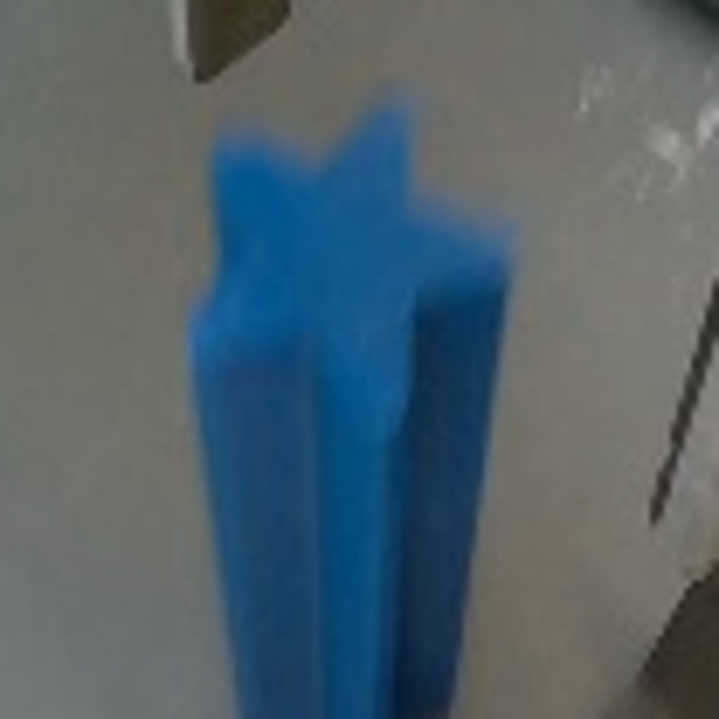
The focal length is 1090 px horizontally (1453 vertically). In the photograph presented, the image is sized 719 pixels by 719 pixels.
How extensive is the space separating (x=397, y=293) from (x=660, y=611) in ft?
0.393

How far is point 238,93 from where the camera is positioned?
0.310m

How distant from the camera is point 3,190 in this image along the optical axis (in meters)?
0.290

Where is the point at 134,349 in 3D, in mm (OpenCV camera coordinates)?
(-54, -2, 264)

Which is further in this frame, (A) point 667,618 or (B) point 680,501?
(A) point 667,618

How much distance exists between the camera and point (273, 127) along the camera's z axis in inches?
11.93

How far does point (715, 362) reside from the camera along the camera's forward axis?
0.119 metres

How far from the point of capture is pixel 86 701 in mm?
220

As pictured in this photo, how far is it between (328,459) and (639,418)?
128mm

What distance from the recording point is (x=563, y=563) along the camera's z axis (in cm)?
23.7

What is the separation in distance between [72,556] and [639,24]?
0.668 ft

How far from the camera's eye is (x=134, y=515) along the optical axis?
0.242 m

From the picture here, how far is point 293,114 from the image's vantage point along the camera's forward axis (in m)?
0.306

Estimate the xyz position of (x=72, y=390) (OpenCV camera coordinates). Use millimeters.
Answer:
(-68, 6, 258)

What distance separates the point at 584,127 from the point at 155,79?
0.121 m

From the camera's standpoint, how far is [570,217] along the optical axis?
28.8 centimetres

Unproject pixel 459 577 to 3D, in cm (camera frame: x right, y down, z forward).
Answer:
(1.7, 2.9, 18.7)

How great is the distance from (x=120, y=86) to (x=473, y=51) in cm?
10.1
